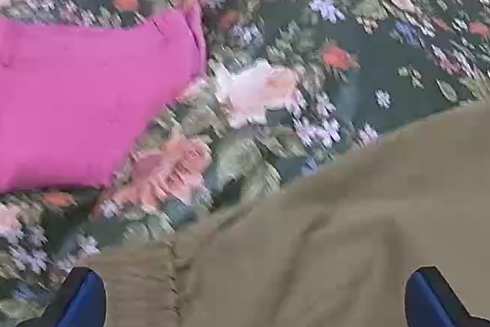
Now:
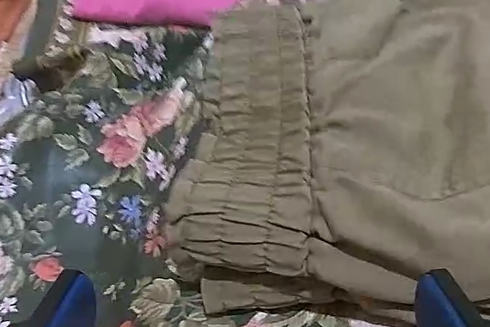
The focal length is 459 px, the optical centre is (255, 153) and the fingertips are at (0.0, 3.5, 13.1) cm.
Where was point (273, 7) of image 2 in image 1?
[143, 238]
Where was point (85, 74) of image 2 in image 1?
out of view
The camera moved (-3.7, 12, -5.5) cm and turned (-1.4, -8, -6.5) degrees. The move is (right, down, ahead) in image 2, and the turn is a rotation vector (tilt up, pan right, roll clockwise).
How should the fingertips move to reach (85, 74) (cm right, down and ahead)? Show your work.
Same point in image 1: out of view, so can't triangulate
Estimated depth ≈ 32.6 cm
Right of the camera ≈ -12.8 cm
Down from the camera ≈ -6.0 cm
From the fingertips = (right, down, depth) - fingertips = (-12.8, -6.0, 32.6) - (0.0, 3.5, 13.1) = (-12.8, -9.5, 19.5) cm
Is that point where the fingertips would close? no
